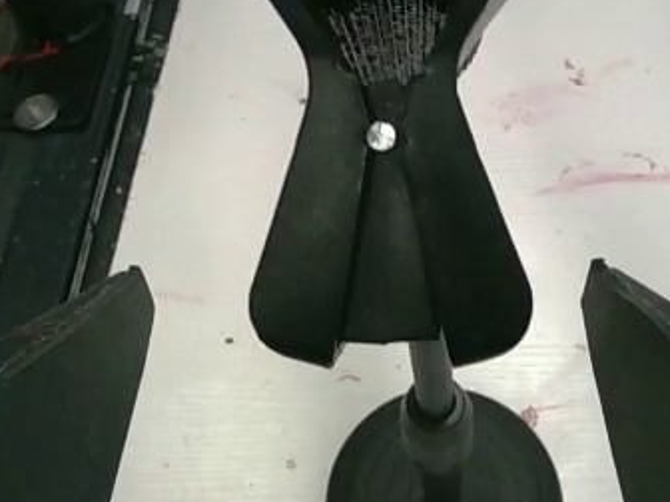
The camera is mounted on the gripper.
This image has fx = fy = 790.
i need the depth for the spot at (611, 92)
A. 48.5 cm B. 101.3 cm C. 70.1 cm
A
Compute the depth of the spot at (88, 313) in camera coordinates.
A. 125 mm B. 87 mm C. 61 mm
A
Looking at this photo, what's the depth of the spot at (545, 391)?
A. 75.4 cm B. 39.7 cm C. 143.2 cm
B
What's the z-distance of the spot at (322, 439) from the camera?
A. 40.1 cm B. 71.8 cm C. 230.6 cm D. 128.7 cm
A
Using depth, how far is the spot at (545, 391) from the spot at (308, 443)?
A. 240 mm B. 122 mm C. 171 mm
B
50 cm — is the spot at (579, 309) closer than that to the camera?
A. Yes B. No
A
